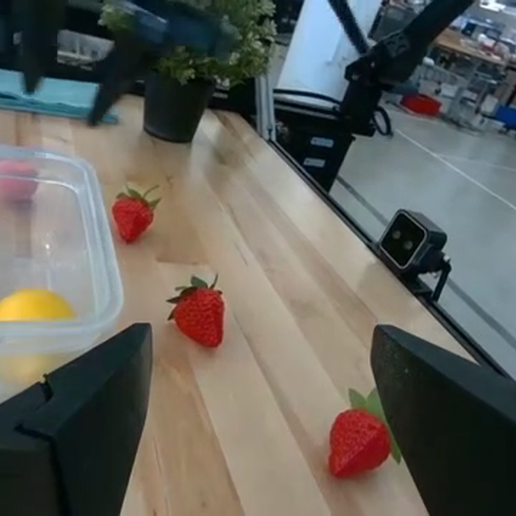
**Suppose the image is mirrored across its vertical midline. Is the yellow lemon then right or left of centre?**
right

**Going by the picture, should the yellow lemon be shifted right or left to make it less off-centre?**
right

